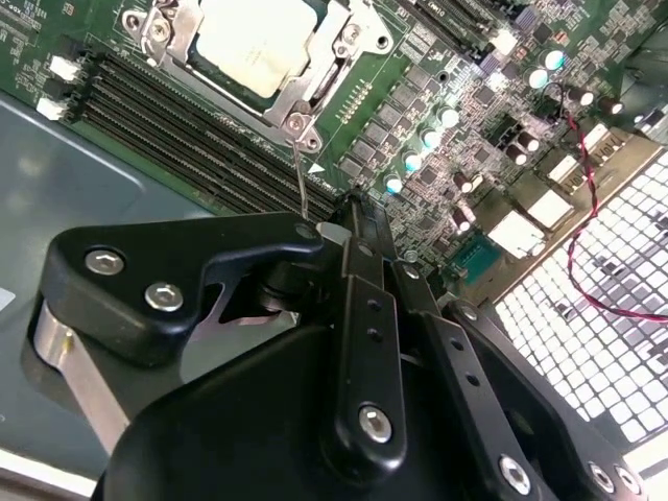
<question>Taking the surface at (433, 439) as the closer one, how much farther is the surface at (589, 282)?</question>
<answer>94 mm.</answer>
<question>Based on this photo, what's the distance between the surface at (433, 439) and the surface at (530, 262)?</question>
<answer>152 mm.</answer>
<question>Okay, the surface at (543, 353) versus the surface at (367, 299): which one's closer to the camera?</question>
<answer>The surface at (367, 299).</answer>
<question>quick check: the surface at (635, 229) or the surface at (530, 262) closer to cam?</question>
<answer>The surface at (635, 229).</answer>
